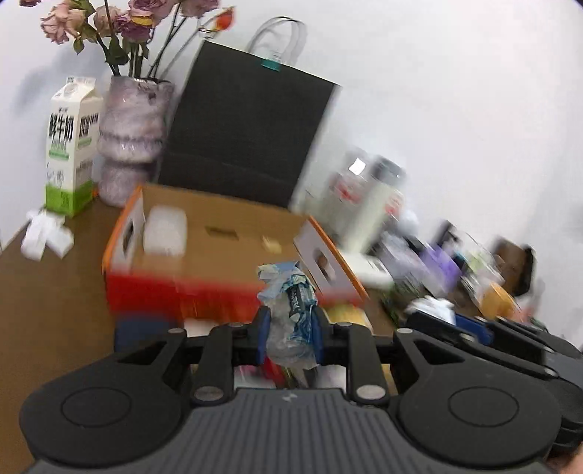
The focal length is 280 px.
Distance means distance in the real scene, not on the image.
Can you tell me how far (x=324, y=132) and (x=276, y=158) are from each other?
0.17 metres

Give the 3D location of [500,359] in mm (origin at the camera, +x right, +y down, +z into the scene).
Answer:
(114, 66, 107)

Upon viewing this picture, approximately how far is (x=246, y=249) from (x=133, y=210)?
8.16 inches

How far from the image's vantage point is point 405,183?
689 mm

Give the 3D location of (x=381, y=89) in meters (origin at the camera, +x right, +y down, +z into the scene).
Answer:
(0.204, -0.337, 0.544)

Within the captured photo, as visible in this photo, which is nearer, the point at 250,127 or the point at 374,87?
the point at 250,127

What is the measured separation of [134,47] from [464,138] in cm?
81.8

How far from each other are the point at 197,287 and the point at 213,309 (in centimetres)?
3.8

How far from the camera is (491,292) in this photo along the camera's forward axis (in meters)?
0.61

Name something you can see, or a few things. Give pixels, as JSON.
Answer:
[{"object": "crumpled plastic wrapper", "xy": [290, 311]}]

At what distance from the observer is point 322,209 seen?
616 mm

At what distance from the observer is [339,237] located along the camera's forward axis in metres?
0.59

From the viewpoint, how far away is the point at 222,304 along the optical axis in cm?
29.6

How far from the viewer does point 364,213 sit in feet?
1.78

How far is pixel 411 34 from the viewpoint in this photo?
0.47m

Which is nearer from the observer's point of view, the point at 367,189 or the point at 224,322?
the point at 224,322

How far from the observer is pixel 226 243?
474 mm

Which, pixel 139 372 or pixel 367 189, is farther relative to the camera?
pixel 367 189
